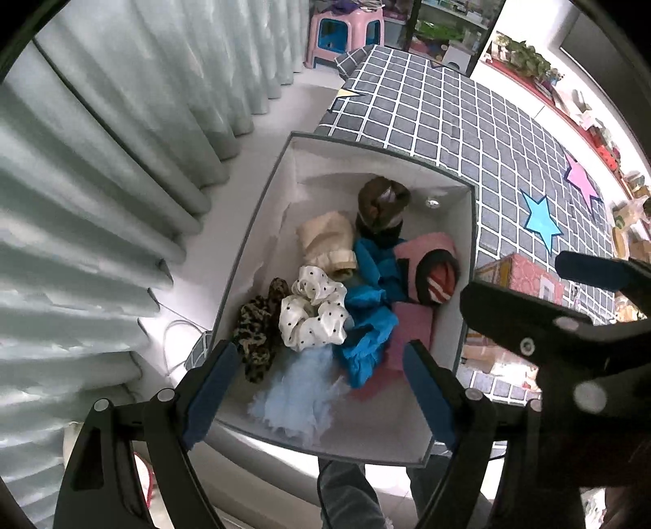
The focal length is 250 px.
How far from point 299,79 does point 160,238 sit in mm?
1103

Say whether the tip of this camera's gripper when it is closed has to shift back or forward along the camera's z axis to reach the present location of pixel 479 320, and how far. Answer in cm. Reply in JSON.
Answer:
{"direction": "back", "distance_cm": 5.8}

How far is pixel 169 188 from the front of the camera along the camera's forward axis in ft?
2.123

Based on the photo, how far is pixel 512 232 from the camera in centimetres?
30.6

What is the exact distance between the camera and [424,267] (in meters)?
0.213

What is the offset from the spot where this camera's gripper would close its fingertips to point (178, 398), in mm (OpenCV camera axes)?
(-47, 6, -63)

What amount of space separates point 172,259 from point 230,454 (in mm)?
756

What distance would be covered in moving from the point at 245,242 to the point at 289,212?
0.399 feet

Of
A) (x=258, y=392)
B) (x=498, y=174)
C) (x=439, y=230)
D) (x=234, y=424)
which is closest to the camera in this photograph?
(x=234, y=424)

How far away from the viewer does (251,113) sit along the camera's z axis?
0.956 meters

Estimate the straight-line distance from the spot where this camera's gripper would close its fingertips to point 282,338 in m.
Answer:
0.108

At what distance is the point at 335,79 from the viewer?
1058 millimetres

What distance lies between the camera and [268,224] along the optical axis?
0.243m

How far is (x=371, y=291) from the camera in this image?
22.8 centimetres

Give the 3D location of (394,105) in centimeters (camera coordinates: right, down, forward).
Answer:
(13.1, -30.1, 34.9)

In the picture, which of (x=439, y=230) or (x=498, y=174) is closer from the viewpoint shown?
(x=439, y=230)

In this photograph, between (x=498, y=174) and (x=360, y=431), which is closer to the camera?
(x=360, y=431)

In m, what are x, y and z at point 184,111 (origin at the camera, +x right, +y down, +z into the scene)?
(-0.392, -0.478, 0.526)

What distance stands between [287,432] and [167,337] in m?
0.851

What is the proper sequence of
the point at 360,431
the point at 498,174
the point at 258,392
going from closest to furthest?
1. the point at 258,392
2. the point at 360,431
3. the point at 498,174

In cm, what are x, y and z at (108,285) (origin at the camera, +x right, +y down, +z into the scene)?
(-62.7, 2.6, 54.6)

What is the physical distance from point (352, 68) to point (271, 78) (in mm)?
629

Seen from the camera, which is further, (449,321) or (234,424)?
(449,321)

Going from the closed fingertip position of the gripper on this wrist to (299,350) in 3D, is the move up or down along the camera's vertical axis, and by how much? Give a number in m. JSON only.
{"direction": "down", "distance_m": 0.031}

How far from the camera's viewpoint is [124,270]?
583mm

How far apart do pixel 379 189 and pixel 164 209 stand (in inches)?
27.66

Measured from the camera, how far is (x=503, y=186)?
0.323m
